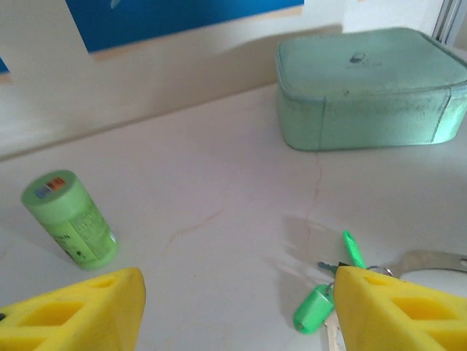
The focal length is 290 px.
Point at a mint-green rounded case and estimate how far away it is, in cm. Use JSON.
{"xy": [380, 88], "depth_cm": 36.9}
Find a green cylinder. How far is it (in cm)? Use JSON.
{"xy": [57, 199], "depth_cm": 25.0}
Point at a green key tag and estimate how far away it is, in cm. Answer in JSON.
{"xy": [314, 311], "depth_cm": 24.9}
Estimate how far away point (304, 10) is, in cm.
57.3
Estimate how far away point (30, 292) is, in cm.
30.4
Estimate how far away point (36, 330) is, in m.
0.06
